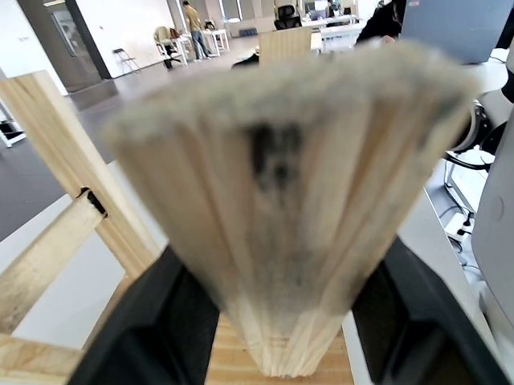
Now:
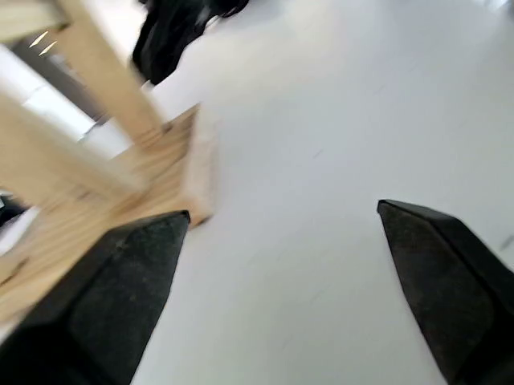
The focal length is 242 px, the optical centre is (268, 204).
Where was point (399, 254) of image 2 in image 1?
on the gripper
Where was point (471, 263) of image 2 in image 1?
on the gripper
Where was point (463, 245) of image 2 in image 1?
on the gripper
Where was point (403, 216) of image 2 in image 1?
on the gripper
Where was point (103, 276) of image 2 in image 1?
on the gripper
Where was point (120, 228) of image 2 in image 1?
on the gripper
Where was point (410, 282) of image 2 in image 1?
on the gripper
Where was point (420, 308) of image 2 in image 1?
on the gripper
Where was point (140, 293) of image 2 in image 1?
on the gripper
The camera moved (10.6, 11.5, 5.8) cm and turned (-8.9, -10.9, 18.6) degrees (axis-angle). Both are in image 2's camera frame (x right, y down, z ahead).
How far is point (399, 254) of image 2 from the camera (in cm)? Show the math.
Match in image 1: it moves with the camera, so can't triangulate
Depth by eye ≈ 8.3 cm
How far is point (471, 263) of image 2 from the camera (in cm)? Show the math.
Match in image 1: it moves with the camera, so can't triangulate
Depth by eye ≈ 5.5 cm
